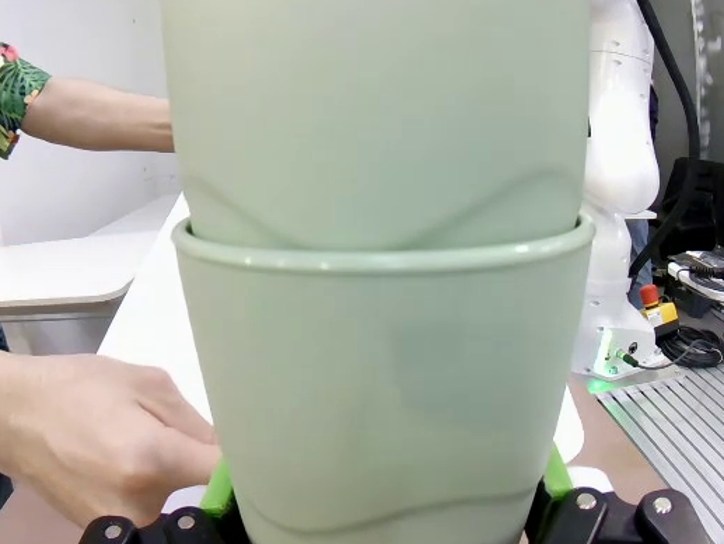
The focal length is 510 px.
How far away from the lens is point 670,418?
26.93 inches

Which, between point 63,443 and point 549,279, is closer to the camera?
point 549,279

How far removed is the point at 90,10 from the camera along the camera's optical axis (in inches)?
86.66

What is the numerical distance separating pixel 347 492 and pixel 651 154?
2.601ft

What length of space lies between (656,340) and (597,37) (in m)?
0.598

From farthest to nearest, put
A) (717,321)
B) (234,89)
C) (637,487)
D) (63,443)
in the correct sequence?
(717,321), (637,487), (63,443), (234,89)

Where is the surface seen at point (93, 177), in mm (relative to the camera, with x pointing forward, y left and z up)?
(2371, 1402, 504)

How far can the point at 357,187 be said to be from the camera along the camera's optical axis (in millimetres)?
62

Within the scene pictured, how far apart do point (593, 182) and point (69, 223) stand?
87.35 inches

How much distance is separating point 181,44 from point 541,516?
11.6 centimetres

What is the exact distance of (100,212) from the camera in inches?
96.28

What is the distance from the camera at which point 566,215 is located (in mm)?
73

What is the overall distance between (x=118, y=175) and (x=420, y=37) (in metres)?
3.042

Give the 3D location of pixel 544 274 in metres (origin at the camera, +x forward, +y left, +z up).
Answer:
(0.069, -0.026, 0.000)

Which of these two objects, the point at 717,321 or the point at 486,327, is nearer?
the point at 486,327

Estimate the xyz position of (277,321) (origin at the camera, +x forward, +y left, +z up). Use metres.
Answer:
(0.068, 0.011, -0.007)

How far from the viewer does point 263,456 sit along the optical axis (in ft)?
0.261

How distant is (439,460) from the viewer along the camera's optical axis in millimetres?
75

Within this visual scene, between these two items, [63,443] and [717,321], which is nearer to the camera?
[63,443]

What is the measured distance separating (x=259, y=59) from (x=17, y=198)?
6.943ft

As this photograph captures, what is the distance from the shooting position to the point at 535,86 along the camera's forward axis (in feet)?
0.203

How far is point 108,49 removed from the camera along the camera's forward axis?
2503 millimetres

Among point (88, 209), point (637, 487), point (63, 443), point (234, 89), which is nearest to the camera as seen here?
point (234, 89)
